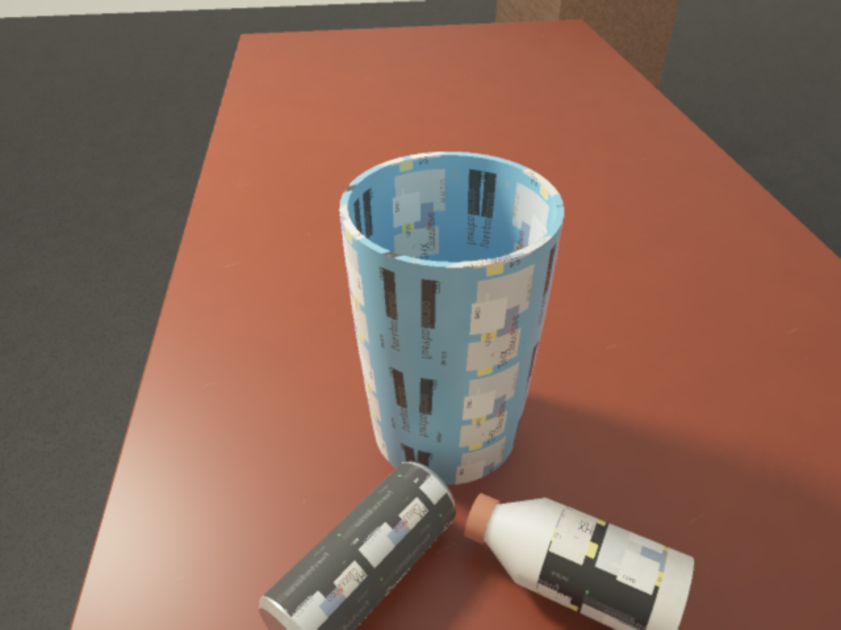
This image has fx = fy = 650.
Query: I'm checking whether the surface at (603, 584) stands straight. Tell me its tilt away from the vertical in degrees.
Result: 44
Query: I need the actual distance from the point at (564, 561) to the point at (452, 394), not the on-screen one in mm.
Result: 120
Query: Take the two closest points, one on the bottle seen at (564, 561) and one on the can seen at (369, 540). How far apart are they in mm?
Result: 12
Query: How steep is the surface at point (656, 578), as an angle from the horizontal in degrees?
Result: 14
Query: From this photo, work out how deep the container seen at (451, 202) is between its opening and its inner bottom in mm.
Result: 208
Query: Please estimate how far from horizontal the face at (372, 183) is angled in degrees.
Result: 89
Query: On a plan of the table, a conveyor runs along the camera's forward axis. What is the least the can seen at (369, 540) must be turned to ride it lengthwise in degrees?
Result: 40
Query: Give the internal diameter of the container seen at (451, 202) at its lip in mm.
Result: 128
